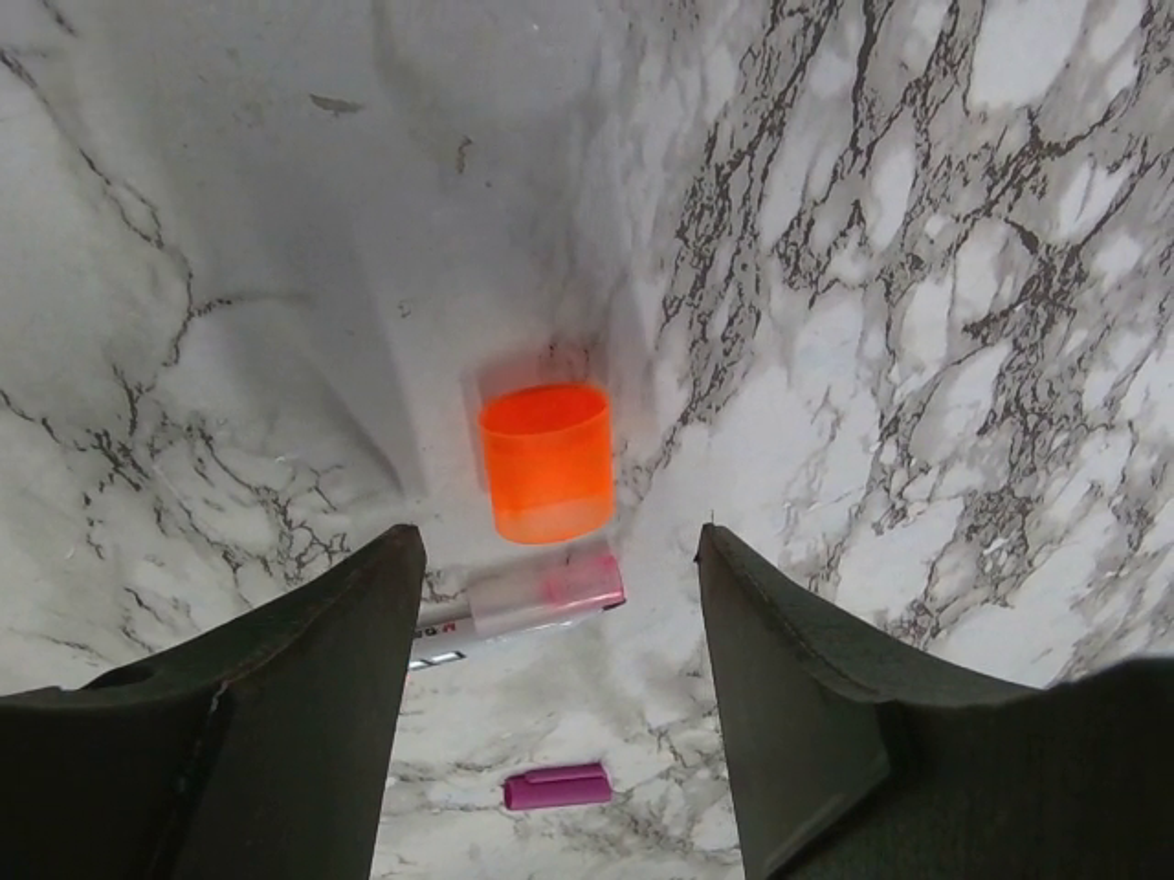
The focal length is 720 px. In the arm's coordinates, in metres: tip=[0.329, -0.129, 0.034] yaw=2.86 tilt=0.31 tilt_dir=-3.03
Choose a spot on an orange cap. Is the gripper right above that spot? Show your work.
Orange cap: at (543, 435)
Where the gripper would land: (555, 525)
Error right in the image ≈ -0.001 m
Error up in the image ≈ 0.024 m
Image right, in the arm's axes = (cos(yaw), sin(yaw)) = (cos(2.86), sin(2.86)) = (-0.961, 0.278)
Image up, in the arm's axes = (-sin(yaw), cos(yaw)) = (-0.278, -0.961)
Move = error right · image right + error up · image up = -0.001 · (-0.961, 0.278) + 0.024 · (-0.278, -0.961) = (-0.006, -0.023) m
Target = tip + move = (0.329, -0.129) + (-0.006, -0.023) = (0.323, -0.152) m
Length of the move = √((-0.006)² + (-0.023)²) = 0.024 m
Lined up (within 0.02 m)? 0.024 ≥ 0.02, so no
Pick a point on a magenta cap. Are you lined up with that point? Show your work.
Magenta cap: at (556, 787)
Where the gripper would land: (555, 525)
Error right in the image ≈ -0.004 m
Error up in the image ≈ -0.160 m
Image right, in the arm's axes = (cos(yaw), sin(yaw)) = (cos(2.86), sin(2.86)) = (-0.961, 0.278)
Image up, in the arm's axes = (-sin(yaw), cos(yaw)) = (-0.278, -0.961)
Move = error right · image right + error up · image up = -0.004 · (-0.961, 0.278) + (-0.160) · (-0.278, -0.961) = (0.048, 0.153) m
Target = tip + move = (0.329, -0.129) + (0.048, 0.153) = (0.377, 0.024) m
Length of the move = √(0.048² + 0.153²) = 0.160 m
Lined up (within 0.02 m)? 0.160 ≥ 0.02, so no
